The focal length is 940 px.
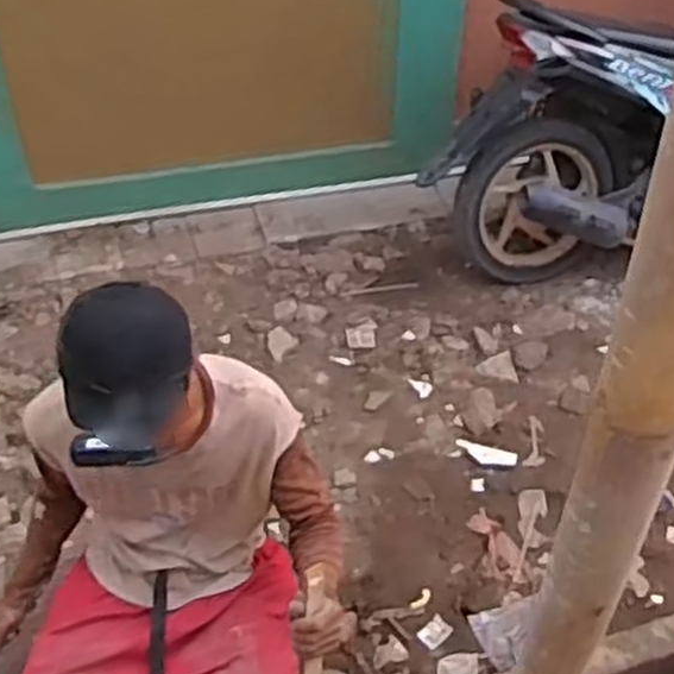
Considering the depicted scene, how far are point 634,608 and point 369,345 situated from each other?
993mm

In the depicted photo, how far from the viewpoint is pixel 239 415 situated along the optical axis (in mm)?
1453

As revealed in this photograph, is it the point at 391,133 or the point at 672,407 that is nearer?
the point at 672,407

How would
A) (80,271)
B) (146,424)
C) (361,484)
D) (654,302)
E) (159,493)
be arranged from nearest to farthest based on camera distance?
(654,302), (146,424), (159,493), (361,484), (80,271)

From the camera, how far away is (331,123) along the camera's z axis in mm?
2915

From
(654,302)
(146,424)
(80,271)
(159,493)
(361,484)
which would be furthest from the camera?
(80,271)

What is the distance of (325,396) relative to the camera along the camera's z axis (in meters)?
2.406

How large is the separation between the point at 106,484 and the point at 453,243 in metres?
1.544

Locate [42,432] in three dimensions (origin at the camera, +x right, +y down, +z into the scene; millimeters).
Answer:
(-456, 152, 1507)

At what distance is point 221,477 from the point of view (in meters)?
1.515

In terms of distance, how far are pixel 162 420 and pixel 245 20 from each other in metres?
1.761

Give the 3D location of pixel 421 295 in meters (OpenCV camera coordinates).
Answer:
(0.251, -0.117, 2.743)

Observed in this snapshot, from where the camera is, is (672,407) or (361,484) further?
(361,484)

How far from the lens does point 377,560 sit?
2110 millimetres

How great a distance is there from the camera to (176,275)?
2780mm

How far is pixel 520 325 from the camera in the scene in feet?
8.503

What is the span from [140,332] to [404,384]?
4.307 ft

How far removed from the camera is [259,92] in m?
2.843

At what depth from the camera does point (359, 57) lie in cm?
281.5

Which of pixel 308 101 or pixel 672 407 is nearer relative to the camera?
pixel 672 407

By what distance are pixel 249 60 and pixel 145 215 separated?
21.56 inches

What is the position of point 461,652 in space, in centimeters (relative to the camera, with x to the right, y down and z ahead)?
(26.2, 66.0, 190.9)

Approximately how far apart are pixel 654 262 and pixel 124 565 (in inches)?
52.76
